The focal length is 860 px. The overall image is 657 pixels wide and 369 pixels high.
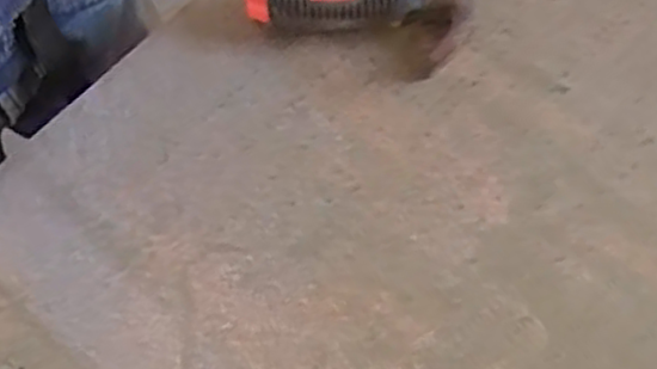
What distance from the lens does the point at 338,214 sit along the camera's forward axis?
0.528m

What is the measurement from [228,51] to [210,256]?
0.148 m

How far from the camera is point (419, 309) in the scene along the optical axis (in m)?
0.499

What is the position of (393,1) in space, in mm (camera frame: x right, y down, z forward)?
(43, -121, 566)

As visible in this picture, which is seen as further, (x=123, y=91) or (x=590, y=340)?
(x=123, y=91)

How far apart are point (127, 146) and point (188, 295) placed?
111 millimetres

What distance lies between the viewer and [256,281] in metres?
0.515

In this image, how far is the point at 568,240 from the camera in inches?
20.35

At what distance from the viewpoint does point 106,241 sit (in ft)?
1.737

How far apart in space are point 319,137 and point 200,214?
0.297ft

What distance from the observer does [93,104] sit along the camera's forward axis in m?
0.569

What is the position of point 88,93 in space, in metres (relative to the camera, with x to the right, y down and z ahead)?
(-0.159, -0.060, 0.573)

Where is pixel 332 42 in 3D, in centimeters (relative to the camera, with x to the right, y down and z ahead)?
(0.3, -9.7, 58.4)

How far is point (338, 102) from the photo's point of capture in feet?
1.860

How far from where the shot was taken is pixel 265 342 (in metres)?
0.499

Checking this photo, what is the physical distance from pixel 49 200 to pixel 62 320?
0.080 m

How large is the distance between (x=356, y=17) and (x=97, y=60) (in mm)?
222

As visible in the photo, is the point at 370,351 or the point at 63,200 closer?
the point at 370,351

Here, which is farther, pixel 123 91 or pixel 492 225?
pixel 123 91

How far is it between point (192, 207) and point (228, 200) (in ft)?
0.074

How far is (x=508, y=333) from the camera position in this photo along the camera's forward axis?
0.491 m
